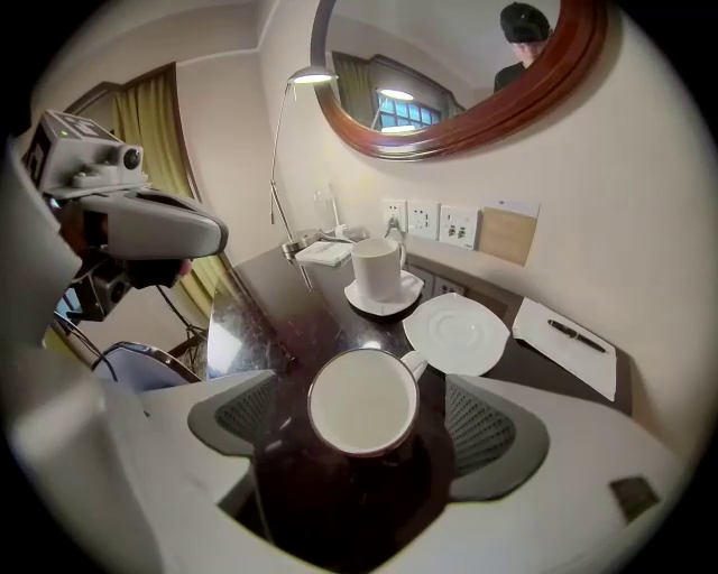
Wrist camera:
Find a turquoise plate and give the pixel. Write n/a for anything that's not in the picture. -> n/a
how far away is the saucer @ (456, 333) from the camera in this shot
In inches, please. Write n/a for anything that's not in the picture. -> It's 8.9 inches away.
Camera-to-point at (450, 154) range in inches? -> Roughly 9.7 inches from the viewpoint.
